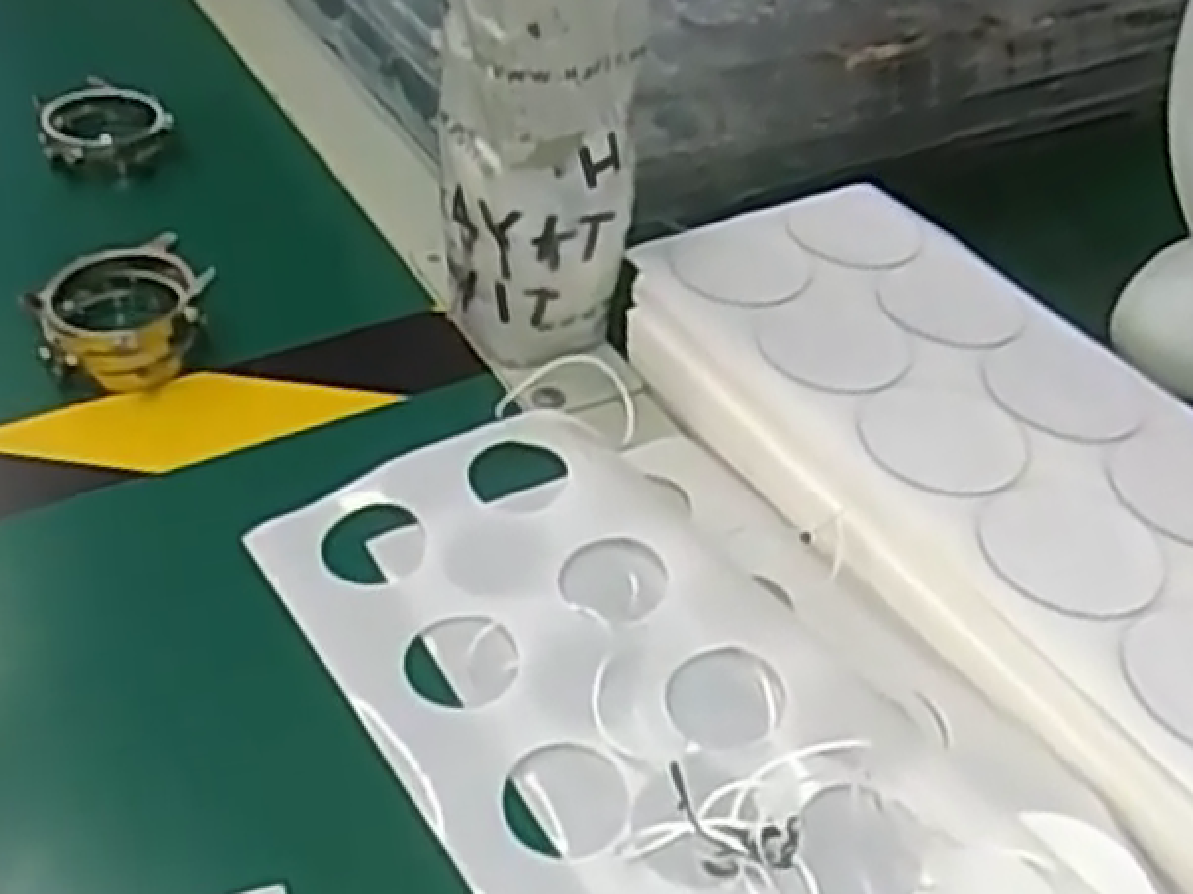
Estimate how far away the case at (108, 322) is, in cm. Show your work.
Edge pixels: (24, 297), (203, 295)
Physical size ≈ 5.6 cm
Size in the image = √((203 - 24)² + (297 - 295)²) = 179 px
Focal length ≈ 1420 px
Depth = focal length · physical size / size in the image = 1420 · 5.6 / 179 = 44.4 cm
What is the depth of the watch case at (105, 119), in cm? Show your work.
Edge pixels: (35, 117), (175, 128)
Physical size ≈ 5.4 cm
Size in the image = √((175 - 35)² + (128 - 117)²) = 140 px
Depth = focal length · physical size / size in the image = 1420 · 5.4 / 140 = 54.8 cm
